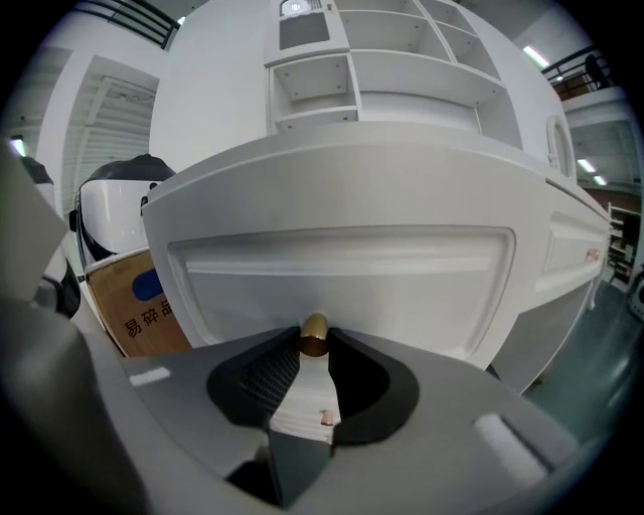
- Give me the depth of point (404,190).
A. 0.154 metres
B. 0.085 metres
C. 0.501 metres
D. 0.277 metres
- B
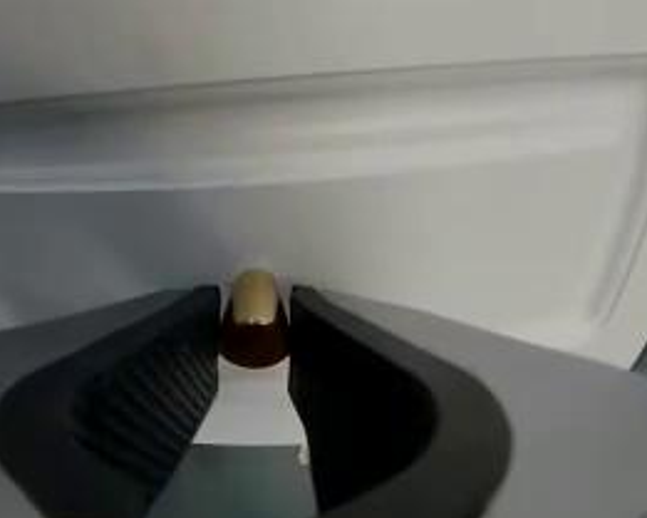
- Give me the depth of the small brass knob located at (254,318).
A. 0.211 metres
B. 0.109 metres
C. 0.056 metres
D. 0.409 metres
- B
